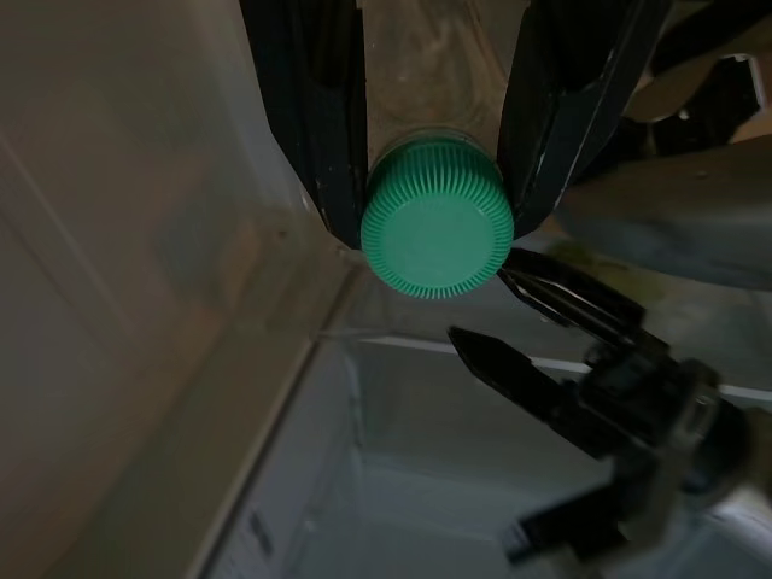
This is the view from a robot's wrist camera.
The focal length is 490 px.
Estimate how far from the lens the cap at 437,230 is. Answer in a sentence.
The distance from the camera to the cap at 437,230 is 90 millimetres.
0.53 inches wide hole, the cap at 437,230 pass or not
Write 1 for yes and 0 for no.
0
